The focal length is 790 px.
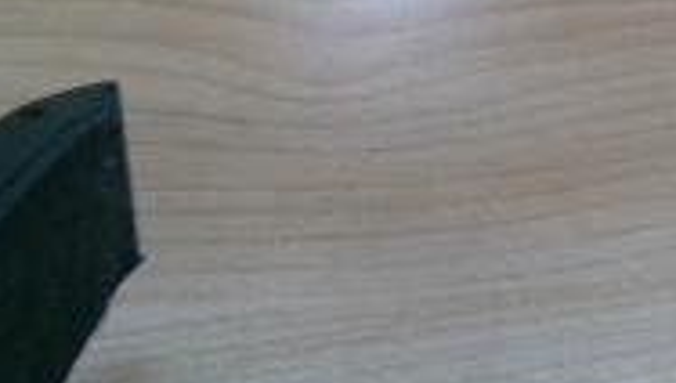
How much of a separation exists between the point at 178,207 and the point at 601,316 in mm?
83

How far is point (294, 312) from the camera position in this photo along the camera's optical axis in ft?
0.468

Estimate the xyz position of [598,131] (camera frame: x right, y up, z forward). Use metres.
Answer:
(0.060, 0.014, 0.177)

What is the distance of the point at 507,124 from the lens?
0.174 m

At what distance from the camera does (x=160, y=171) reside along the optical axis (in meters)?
0.155

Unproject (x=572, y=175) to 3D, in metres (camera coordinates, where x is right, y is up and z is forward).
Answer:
(0.051, 0.004, 0.168)

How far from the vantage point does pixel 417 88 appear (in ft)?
0.580

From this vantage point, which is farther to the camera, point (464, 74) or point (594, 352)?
point (464, 74)

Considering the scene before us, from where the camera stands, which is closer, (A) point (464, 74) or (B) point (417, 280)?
(B) point (417, 280)

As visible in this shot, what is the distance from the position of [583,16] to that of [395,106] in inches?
2.56

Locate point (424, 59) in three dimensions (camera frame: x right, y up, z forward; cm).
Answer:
(2.1, 3.1, 18.2)

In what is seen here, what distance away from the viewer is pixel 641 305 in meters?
0.152

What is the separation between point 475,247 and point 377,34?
6.0 cm

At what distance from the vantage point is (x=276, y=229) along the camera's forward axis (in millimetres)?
151

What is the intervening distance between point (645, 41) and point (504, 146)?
0.195 ft

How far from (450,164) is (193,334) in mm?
63

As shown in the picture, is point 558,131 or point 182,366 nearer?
point 182,366

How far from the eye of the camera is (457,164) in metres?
0.166

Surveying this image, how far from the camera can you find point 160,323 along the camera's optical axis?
5.45 inches

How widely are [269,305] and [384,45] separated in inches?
2.82

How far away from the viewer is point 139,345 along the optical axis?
13.6 centimetres
